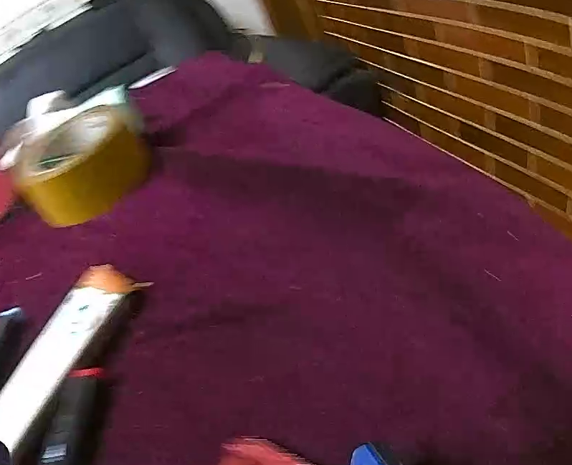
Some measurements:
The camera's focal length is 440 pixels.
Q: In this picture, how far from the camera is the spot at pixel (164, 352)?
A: Its depth is about 19.9 cm.
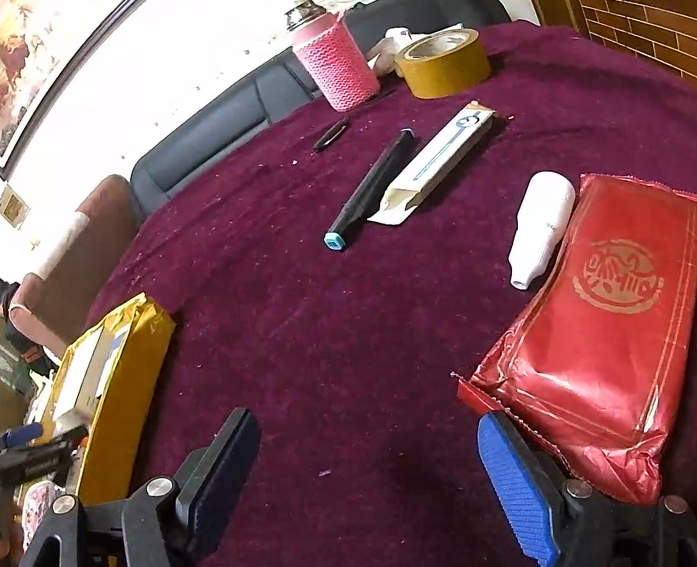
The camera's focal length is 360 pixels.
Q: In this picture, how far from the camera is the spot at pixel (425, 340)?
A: Its depth is about 17.0 cm.
